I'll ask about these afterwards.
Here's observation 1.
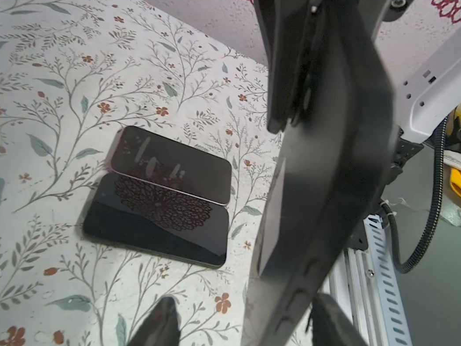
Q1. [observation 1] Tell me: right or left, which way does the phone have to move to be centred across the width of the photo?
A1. right

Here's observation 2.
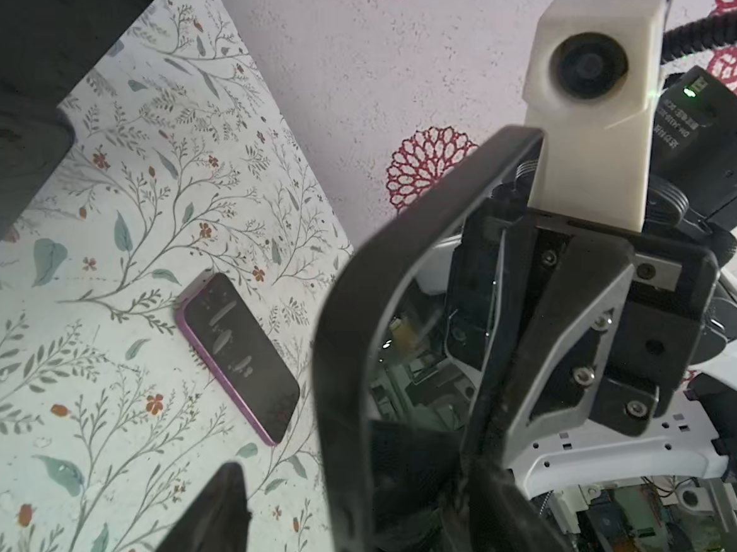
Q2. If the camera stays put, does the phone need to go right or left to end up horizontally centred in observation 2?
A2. right

